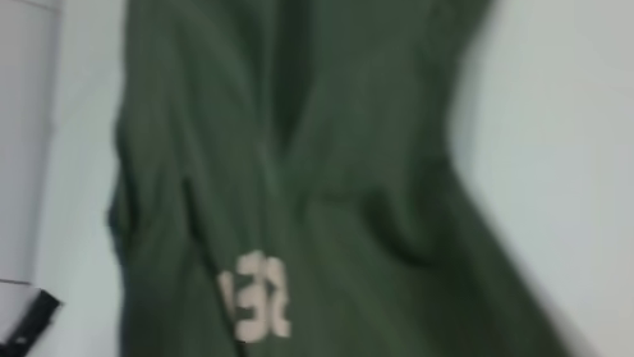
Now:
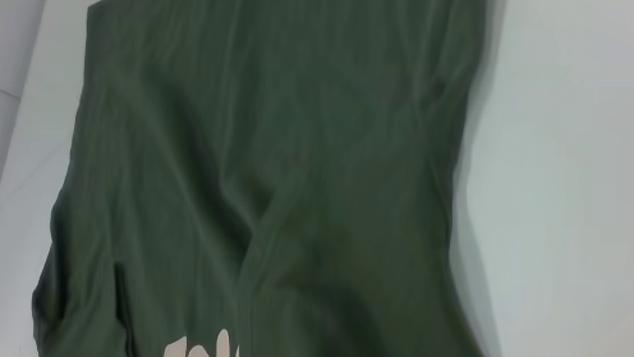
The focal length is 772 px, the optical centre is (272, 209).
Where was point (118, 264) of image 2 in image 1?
[185, 179]
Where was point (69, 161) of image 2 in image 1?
[121, 75]
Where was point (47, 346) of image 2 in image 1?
[125, 258]
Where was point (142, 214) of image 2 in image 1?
[202, 128]
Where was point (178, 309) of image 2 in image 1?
[248, 221]
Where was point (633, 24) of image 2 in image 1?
out of view
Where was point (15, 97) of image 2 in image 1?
[57, 9]
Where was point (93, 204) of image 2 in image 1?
[151, 118]
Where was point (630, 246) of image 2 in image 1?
out of view
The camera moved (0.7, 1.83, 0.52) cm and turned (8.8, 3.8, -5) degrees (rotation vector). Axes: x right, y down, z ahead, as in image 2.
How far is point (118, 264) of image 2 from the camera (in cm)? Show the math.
Same point in image 1: (185, 179)
Lens distortion: small
With the camera's turn undone = (185, 179) rotated by (-8.8, -3.8, 5) degrees = (130, 288)
Shift in y = 288 - 264 = 24 px
Pixels from centre = 288 - 209 = 79 px
Depth = (focal length × move down - pixels from centre × move ahead) / shift = (772 × 1.83 - 79 × 0.52) / 24 = (1412.76 - 41.08) / 24 = 1371.68 / 24 = 57.2 cm
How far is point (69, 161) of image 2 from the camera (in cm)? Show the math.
Same point in image 1: (121, 75)
Lens distortion: small
With the camera's turn undone = (121, 75) rotated by (-8.8, -3.8, 5) degrees = (77, 179)
Shift in y = 179 - 161 = 18 px
Pixels from centre = 179 - 209 = -30 px
Depth = (focal length × move down - pixels from centre × move ahead) / shift = (772 × 1.83 - (-30) × 0.52) / 18 = (1412.76 - (-15.6)) / 18 = 1428.36 / 18 = 79.4 cm
